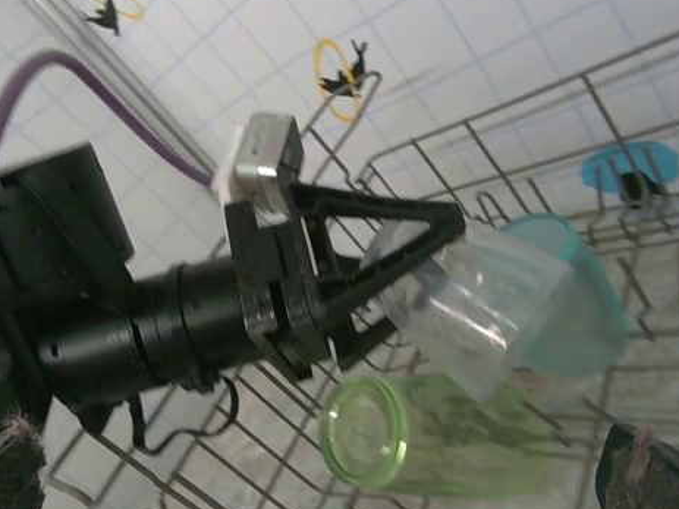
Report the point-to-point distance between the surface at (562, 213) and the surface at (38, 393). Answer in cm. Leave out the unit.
54.8
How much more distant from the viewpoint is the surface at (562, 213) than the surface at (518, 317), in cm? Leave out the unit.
39.3
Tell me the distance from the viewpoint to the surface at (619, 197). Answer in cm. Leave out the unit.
58.4
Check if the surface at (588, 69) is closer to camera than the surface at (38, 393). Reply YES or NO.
NO
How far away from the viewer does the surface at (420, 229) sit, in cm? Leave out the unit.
26.2
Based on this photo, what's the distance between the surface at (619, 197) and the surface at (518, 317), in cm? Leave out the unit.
40.7
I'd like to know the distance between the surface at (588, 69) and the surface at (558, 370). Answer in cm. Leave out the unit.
23.9
